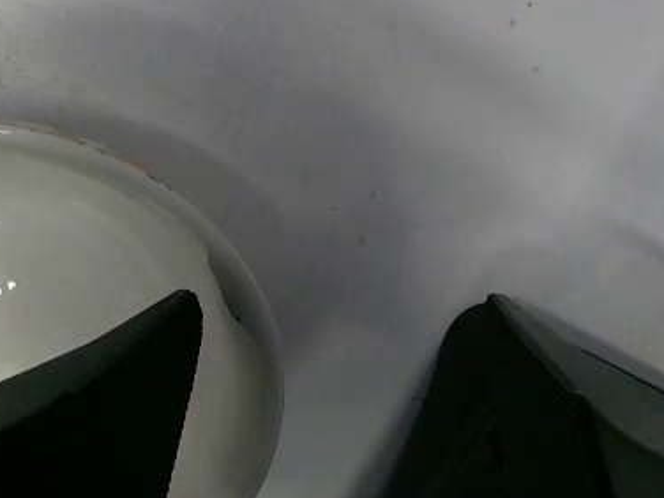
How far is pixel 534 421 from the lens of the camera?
10.4 centimetres

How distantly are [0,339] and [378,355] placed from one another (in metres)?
0.11

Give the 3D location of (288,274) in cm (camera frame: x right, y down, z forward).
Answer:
(-1.2, 0.7, 20.3)

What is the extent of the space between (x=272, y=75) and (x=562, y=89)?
0.09m

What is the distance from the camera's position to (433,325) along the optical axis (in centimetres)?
22.4

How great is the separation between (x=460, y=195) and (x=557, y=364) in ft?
0.38

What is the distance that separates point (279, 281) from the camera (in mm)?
203

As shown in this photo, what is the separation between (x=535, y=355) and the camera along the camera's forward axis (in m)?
0.10

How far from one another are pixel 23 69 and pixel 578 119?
15.7 centimetres

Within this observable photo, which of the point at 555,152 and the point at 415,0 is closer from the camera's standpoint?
the point at 415,0

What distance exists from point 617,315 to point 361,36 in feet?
0.45

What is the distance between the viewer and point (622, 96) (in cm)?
21.3

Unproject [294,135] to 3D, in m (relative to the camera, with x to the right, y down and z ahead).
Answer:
(-0.010, -0.031, 0.189)

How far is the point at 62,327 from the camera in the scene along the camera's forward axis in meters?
0.19

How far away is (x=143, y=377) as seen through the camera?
117 mm

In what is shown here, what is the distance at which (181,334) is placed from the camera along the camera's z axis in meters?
0.14

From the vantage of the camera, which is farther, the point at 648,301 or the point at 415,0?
the point at 648,301

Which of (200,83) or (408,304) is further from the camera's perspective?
(408,304)

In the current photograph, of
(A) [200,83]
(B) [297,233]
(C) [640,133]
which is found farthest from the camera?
(C) [640,133]

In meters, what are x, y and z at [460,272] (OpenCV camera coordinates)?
(0.041, 0.007, 0.219)

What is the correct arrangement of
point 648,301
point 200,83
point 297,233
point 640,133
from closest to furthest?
point 200,83, point 297,233, point 640,133, point 648,301

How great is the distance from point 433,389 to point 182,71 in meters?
0.12

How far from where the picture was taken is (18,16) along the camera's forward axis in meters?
0.16
